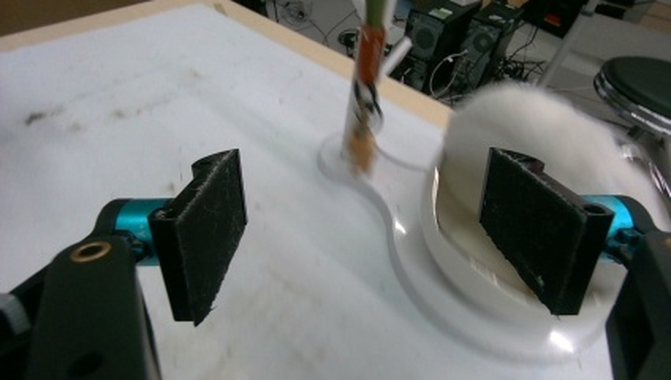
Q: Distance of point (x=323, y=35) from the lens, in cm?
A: About 210.0 centimetres.
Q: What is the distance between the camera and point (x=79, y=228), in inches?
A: About 9.9 inches.
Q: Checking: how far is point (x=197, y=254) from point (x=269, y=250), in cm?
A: About 18.0 centimetres.
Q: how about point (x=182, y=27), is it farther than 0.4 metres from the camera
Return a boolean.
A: True
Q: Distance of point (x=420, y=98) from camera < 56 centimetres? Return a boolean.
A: True
